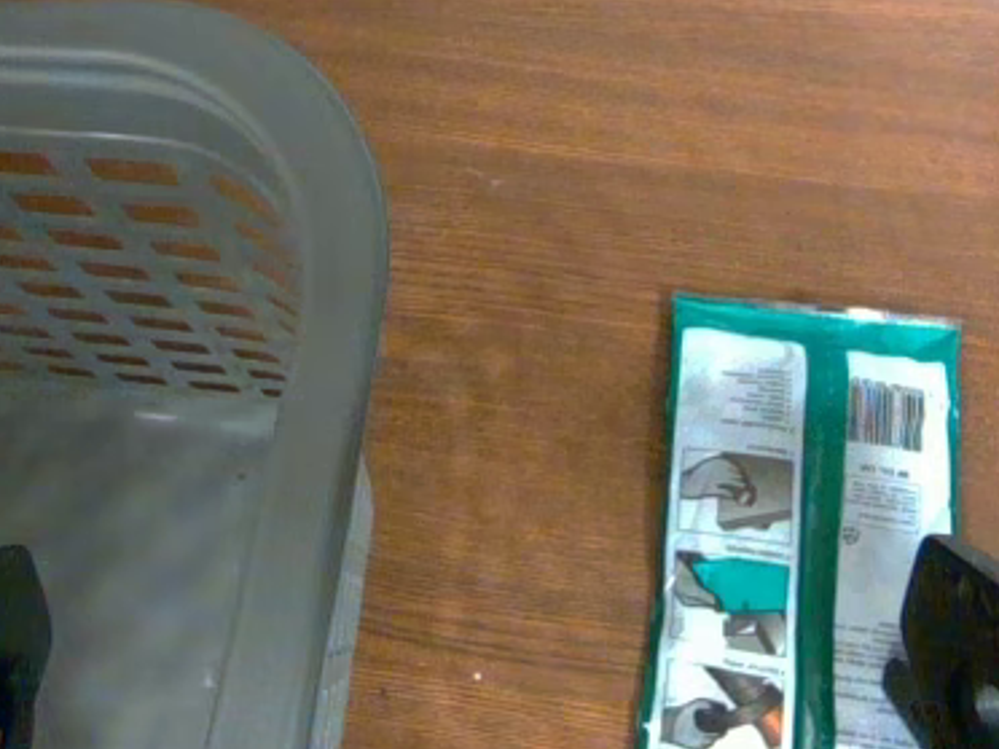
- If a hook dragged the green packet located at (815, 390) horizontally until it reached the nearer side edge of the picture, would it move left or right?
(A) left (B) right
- (B) right
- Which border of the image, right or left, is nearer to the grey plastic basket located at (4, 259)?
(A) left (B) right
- (A) left
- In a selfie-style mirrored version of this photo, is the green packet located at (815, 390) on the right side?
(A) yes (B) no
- (B) no
